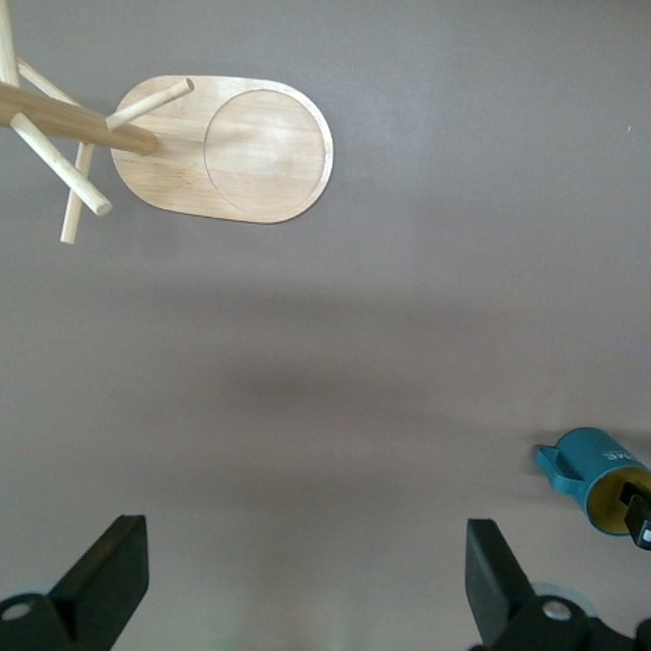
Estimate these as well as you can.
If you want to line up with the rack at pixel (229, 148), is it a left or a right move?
left
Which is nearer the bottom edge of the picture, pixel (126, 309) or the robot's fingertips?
the robot's fingertips
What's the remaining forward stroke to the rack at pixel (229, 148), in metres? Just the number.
0.388
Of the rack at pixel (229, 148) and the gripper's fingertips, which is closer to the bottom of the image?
the gripper's fingertips
